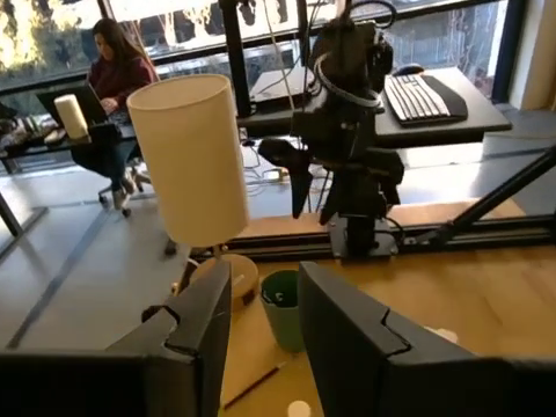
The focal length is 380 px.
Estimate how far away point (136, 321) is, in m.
1.912
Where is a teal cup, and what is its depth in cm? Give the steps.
Position in the image: (279, 283)
Endpoints: (277, 273), (284, 349)
Span in the image = √((284 - 277)² + (349 - 273)²) = 76 px
Real span ≈ 12.5 cm
Distance = focal length · real span / span in the image = 380 · 12.5 / 76 = 62.5 cm
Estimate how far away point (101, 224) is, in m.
2.824
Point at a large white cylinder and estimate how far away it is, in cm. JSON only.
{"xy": [182, 108], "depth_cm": 49.5}
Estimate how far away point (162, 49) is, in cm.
326.1
